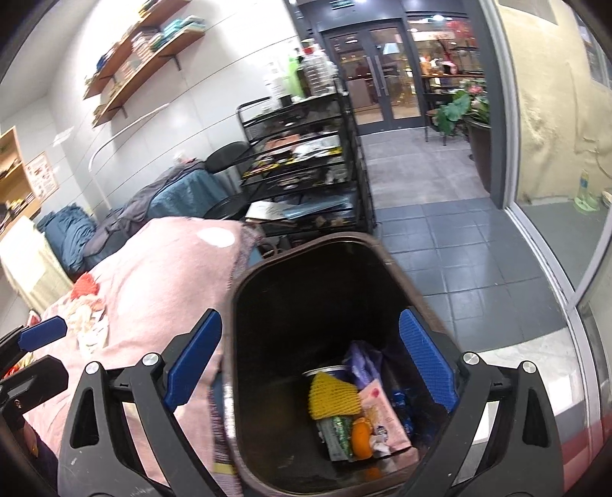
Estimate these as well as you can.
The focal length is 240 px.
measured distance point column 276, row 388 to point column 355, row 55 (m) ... 4.5
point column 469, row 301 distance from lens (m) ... 0.8
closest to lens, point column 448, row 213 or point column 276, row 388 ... point column 276, row 388
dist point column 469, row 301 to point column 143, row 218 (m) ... 1.5
